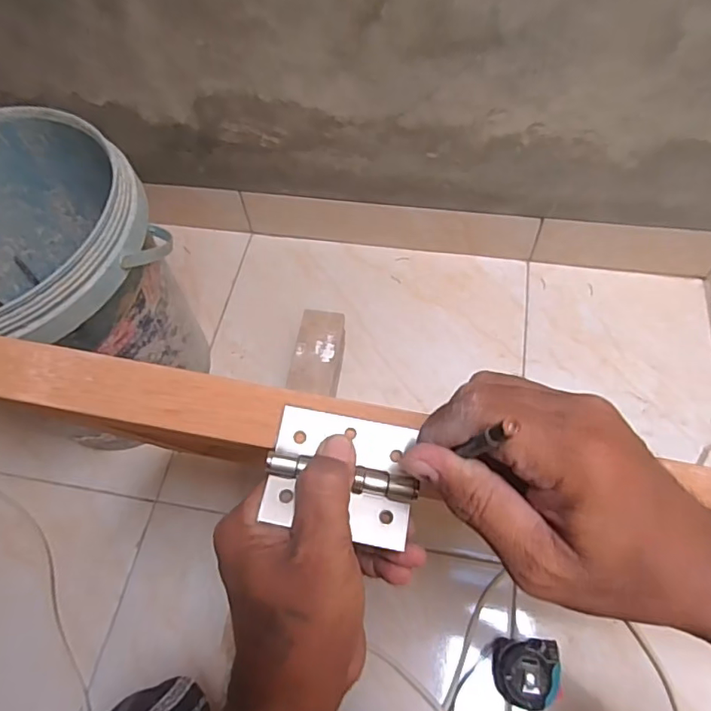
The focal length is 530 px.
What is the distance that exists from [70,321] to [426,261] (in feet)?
1.91

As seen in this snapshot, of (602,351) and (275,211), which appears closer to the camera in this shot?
(602,351)

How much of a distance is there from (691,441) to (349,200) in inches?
24.63

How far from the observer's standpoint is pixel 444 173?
0.80 metres

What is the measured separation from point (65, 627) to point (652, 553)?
2.433 ft

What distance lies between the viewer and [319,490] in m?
0.24

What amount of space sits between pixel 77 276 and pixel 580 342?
0.70 metres

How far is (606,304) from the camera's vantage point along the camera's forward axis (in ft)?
2.83

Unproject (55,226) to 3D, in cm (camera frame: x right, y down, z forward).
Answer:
(-41.8, -18.0, 73.4)

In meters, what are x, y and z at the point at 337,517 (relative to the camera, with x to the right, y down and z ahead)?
(-0.008, 0.074, 0.243)

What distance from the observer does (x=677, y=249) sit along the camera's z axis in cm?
83.5

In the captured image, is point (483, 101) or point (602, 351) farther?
point (602, 351)

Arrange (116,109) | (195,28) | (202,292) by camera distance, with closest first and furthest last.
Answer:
(195,28) < (116,109) < (202,292)

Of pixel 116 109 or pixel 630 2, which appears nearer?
pixel 630 2

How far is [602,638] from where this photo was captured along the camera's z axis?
25.22 inches

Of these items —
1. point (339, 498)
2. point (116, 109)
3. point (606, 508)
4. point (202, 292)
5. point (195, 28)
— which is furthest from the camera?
point (202, 292)

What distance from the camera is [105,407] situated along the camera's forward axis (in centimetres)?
28.4

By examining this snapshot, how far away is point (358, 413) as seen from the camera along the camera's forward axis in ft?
0.95

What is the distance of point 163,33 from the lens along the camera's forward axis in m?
0.67

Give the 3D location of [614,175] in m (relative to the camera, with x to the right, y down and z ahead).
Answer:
(0.365, -0.254, 0.742)

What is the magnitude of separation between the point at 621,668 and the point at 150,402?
0.64 meters

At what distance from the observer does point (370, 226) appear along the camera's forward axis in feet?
2.97

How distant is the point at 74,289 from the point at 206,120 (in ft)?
1.33
